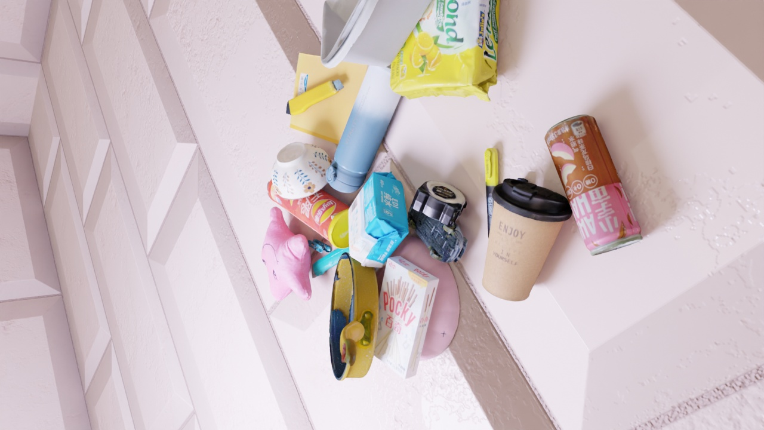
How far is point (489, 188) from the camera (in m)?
0.715
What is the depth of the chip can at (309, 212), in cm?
97.3
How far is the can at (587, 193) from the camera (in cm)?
59.8
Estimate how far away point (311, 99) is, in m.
0.977
